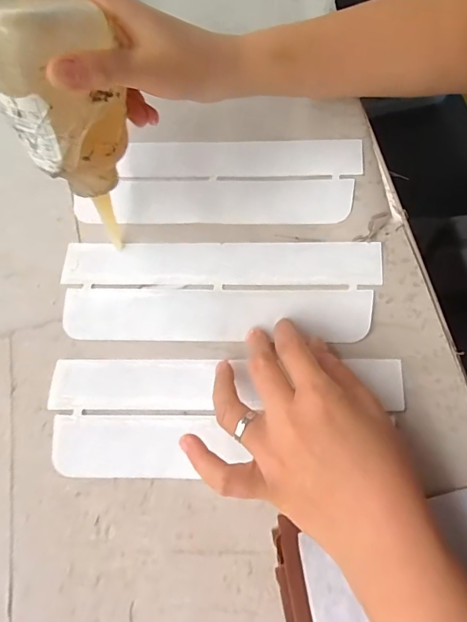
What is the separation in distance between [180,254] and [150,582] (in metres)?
0.20

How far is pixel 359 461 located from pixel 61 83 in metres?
0.24

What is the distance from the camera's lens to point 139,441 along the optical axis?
1.007 feet

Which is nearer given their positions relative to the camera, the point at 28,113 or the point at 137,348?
the point at 28,113

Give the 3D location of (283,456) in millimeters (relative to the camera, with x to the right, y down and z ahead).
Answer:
(29, 70, 236)

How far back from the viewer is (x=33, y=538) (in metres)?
0.32

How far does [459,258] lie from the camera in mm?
427

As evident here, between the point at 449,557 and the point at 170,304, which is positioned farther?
the point at 170,304

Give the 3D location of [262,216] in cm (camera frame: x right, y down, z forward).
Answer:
(2.3, -7.4, 31.0)

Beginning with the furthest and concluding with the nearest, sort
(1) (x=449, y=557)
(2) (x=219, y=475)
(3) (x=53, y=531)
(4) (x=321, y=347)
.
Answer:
(3) (x=53, y=531) > (4) (x=321, y=347) > (2) (x=219, y=475) > (1) (x=449, y=557)

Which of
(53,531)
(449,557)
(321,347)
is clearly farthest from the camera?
(53,531)

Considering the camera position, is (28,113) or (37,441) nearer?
(28,113)

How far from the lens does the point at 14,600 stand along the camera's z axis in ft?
1.03

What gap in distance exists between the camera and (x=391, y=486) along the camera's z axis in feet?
0.70

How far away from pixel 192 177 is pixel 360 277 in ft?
0.49

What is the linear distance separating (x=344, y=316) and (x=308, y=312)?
25mm

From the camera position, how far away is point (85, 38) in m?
0.21

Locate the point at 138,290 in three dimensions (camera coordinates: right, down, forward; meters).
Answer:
(-0.064, -0.020, 0.322)

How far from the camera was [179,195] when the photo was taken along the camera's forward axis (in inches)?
12.81

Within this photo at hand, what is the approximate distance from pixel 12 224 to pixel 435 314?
0.32 meters

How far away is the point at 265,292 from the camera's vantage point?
0.994 ft

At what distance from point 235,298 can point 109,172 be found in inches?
4.66

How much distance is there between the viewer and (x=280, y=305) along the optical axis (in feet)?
0.98
